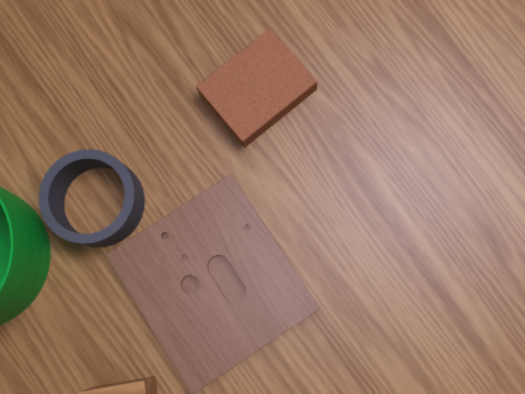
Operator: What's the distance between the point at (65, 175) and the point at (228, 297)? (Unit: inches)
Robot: 8
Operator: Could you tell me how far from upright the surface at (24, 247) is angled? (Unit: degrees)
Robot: 2
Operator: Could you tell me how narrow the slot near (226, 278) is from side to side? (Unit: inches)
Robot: 1
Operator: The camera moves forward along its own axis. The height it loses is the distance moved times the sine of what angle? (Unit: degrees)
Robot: 80
